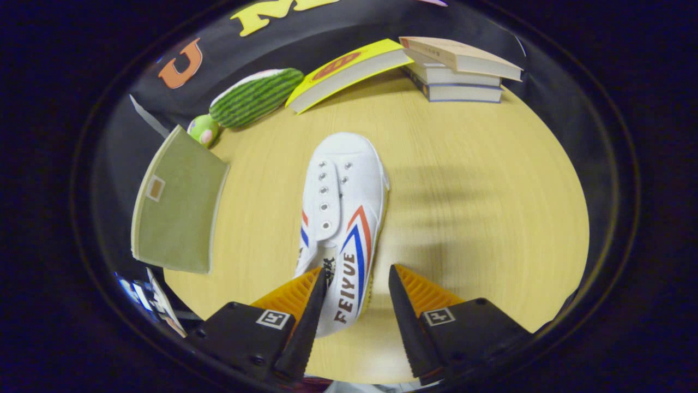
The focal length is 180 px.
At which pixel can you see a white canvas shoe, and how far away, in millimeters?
[343, 219], 152 millimeters

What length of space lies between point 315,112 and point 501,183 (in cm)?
34.8

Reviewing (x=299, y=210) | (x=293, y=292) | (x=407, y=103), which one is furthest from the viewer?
(x=407, y=103)

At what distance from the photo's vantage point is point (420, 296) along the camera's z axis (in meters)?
0.090

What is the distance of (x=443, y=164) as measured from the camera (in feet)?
0.623

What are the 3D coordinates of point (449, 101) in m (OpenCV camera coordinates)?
(0.175, -0.206, 0.238)

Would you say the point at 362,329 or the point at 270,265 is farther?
the point at 270,265

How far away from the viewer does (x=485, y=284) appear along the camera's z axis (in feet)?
0.385

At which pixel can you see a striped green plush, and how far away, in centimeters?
(256,96), 29.0 centimeters

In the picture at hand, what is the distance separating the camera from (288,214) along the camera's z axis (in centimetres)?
21.8

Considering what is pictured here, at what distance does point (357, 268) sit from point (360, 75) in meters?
0.328

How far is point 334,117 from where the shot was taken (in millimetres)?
281

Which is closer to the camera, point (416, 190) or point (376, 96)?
point (416, 190)

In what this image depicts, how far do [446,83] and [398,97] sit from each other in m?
0.103

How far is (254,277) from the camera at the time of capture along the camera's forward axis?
0.193 metres

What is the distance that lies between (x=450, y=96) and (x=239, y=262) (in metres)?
0.476

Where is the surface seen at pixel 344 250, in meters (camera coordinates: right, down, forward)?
(-0.008, 0.049, 0.140)

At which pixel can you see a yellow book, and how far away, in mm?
(349, 67), 217 mm

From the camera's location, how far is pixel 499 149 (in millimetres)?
180

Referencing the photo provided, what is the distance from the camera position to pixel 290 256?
0.631 ft

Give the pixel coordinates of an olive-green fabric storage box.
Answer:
[177,212]

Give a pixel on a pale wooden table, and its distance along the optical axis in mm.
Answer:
[480, 219], 151 mm
